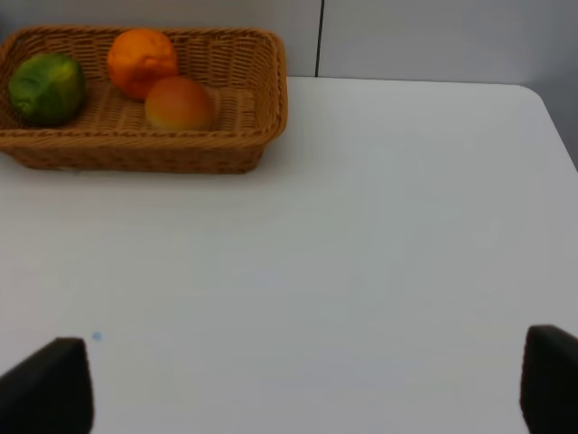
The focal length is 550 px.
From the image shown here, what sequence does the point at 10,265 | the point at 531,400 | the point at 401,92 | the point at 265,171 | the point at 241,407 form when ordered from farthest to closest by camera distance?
the point at 401,92
the point at 265,171
the point at 10,265
the point at 241,407
the point at 531,400

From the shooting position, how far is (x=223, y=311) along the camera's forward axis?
434mm

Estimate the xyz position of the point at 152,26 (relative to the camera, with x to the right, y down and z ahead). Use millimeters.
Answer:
(-153, -211, 611)

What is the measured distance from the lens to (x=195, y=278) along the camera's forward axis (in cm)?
45.4

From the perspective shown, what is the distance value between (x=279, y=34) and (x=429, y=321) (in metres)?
0.358

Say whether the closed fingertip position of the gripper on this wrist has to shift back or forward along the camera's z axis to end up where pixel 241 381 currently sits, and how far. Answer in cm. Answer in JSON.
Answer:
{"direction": "forward", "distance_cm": 27.6}

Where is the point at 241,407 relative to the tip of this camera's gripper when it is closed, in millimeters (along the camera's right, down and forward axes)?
(-37, 101, 264)

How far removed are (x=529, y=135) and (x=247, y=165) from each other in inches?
12.14

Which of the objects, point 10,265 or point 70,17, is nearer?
point 10,265

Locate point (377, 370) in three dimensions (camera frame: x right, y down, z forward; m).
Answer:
(0.063, 0.111, 0.406)

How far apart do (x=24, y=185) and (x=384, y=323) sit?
34.9 cm

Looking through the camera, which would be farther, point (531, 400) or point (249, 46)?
point (249, 46)

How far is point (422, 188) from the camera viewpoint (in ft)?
1.759

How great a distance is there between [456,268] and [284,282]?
148 mm

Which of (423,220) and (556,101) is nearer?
(423,220)

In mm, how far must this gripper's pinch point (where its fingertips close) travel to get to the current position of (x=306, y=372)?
295

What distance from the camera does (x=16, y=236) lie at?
475mm

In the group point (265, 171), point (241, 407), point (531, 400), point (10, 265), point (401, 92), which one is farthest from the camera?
point (401, 92)

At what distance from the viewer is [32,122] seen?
0.541 m

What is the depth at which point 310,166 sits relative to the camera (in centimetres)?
55.0

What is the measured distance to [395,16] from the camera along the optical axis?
595mm

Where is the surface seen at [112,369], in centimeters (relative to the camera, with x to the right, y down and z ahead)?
(-12.9, 10.8, 39.9)

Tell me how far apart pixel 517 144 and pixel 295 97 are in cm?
24.4

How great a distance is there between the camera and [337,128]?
1.940 ft

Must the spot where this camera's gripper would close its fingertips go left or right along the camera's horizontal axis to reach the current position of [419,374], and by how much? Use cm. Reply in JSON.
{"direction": "right", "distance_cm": 9.1}

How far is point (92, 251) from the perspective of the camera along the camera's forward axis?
46.8 cm

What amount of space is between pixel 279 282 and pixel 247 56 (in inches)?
11.03
